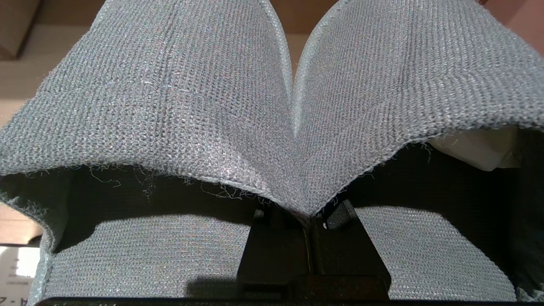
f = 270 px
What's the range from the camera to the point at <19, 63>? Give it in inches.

30.3 inches

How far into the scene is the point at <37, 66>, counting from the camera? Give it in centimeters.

77.0 centimeters

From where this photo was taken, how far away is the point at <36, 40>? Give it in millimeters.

799 millimeters

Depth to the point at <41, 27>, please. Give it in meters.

0.814 meters

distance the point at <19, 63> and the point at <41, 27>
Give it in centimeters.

13.1 centimeters

